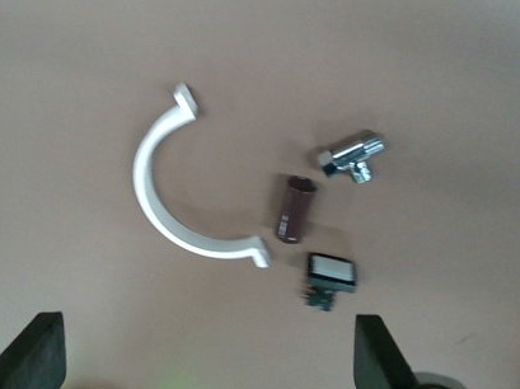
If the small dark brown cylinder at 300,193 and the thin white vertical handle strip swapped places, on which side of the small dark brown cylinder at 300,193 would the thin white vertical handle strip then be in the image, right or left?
right
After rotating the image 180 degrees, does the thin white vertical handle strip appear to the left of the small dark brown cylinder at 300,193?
no
